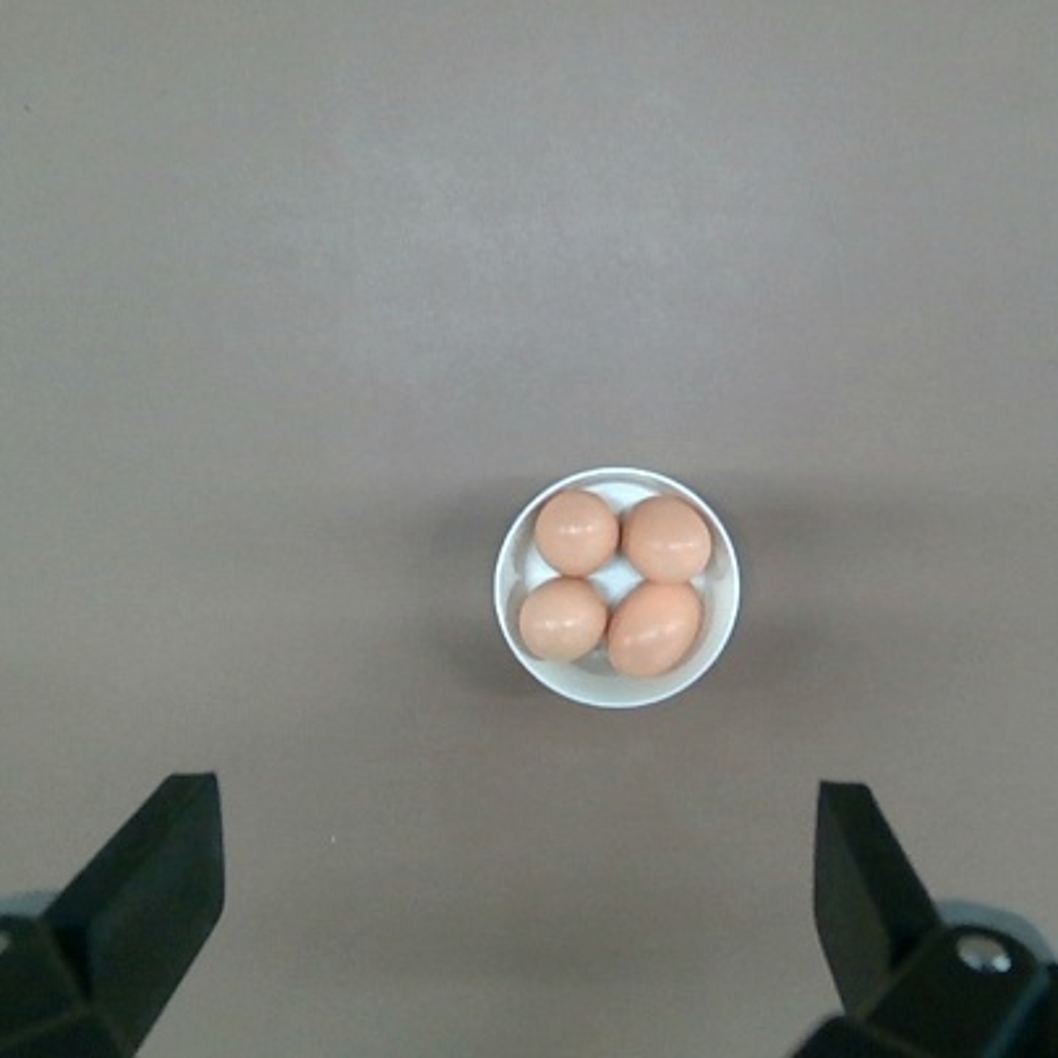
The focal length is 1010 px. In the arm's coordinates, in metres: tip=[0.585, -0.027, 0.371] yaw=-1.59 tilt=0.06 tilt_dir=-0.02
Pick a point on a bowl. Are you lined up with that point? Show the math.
Bowl: pixel (583, 680)
Going straight down, the gripper lands at: (566, 522)
Offset right in the picture ≈ 0.007 m
Offset up in the picture ≈ -0.082 m
Picture right, in the arm's axes = (cos(yaw), sin(yaw)) = (cos(-1.59), sin(-1.59)) = (-0.019, -1.000)
Picture up, in the arm's axes = (-sin(yaw), cos(yaw)) = (1.000, -0.019)
Move = offset right · picture right + offset up · picture up = 0.007 · (-0.019, -1.000) + (-0.082) · (1.000, -0.019) = (-0.082, -0.005) m
Target = tip + move = (0.585, -0.027) + (-0.082, -0.005) = (0.503, -0.032) m
Distance to move = √((-0.082)² + (-0.005)²) = 0.082 m
Lined up (within 0.02 m)? 0.082 ≥ 0.02, so no
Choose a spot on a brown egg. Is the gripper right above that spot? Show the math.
Brown egg: pixel (659, 615)
Going straight down, the gripper lands at: (566, 522)
Offset right in the picture ≈ 0.044 m
Offset up in the picture ≈ -0.047 m
Picture right, in the arm's axes = (cos(yaw), sin(yaw)) = (cos(-1.59), sin(-1.59)) = (-0.019, -1.000)
Picture up, in the arm's axes = (-sin(yaw), cos(yaw)) = (1.000, -0.019)
Move = offset right · picture right + offset up · picture up = 0.044 · (-0.019, -1.000) + (-0.047) · (1.000, -0.019) = (-0.048, -0.043) m
Target = tip + move = (0.585, -0.027) + (-0.048, -0.043) = (0.537, -0.070) m
Distance to move = √((-0.048)² + (-0.043)²) = 0.064 m
Lined up (within 0.02 m)? 0.064 ≥ 0.02, so no
